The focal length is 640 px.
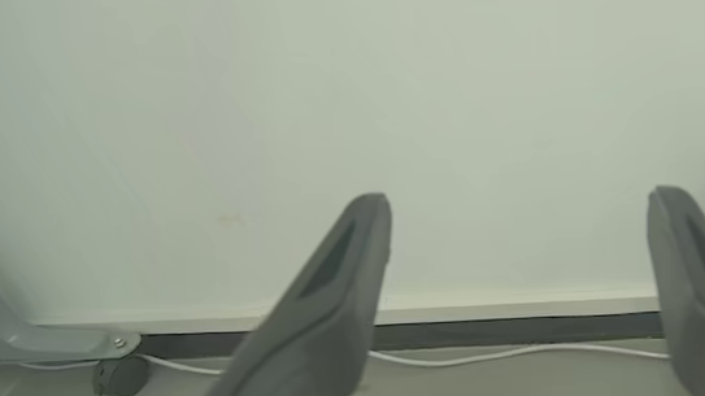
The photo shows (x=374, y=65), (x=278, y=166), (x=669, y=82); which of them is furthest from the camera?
(x=278, y=166)

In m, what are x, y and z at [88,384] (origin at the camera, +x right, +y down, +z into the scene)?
(-0.353, 0.255, 1.011)

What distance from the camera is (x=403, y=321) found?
0.835m

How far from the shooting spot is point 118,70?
30.14 inches

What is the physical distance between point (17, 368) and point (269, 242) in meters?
0.473

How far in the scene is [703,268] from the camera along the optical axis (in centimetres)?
8.1

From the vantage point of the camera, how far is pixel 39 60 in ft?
2.586

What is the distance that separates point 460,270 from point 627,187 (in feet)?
0.759

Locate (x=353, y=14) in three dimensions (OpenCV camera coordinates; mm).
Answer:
(0, -182, 643)

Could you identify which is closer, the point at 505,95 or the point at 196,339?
the point at 505,95

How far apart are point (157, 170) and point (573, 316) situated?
52.5cm

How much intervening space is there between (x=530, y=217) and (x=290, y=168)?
0.917ft

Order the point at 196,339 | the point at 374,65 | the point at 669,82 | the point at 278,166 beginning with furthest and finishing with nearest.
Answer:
1. the point at 196,339
2. the point at 278,166
3. the point at 374,65
4. the point at 669,82

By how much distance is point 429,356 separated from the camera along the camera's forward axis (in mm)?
842

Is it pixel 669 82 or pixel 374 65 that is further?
pixel 374 65

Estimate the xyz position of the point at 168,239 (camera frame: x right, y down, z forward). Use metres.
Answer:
(-0.224, 0.049, 0.889)

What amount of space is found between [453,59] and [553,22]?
0.107 meters

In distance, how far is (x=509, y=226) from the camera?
727 mm

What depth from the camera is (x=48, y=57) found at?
2.567ft

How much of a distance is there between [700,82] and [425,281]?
406 millimetres

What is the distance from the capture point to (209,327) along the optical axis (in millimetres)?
943

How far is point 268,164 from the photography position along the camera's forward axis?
30.60 inches
